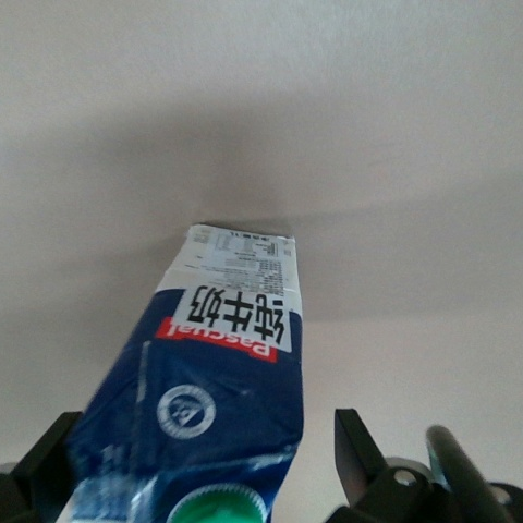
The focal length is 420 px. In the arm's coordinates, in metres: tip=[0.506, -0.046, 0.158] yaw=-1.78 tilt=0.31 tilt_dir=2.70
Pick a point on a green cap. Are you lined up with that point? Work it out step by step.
Green cap: at (224, 501)
Going straight down, the gripper lands at: (236, 258)
Gap right in the image ≈ 0.009 m (measured parallel to the ground, though from here the point appears left of the landing spot)
Gap up in the image ≈ 0.006 m (measured parallel to the ground, though from here the point appears below the landing spot)
Image right, in the arm's axes = (cos(yaw), sin(yaw)) = (cos(-1.78), sin(-1.78)) = (-0.208, -0.978)
Image up, in the arm's axes = (-sin(yaw), cos(yaw)) = (0.978, -0.208)
Move = gap right × image right + gap up × image up = 0.009 × (-0.208, -0.978) + 0.006 × (0.978, -0.208) = (0.004, -0.010) m
New position = tip + move = (0.506, -0.046) + (0.004, -0.010) = (0.510, -0.056) m
Distance to move = √(0.004² + (-0.010)²) = 0.011 m
Lined up (within 0.02 m)? 0.011 < 0.02, so yes
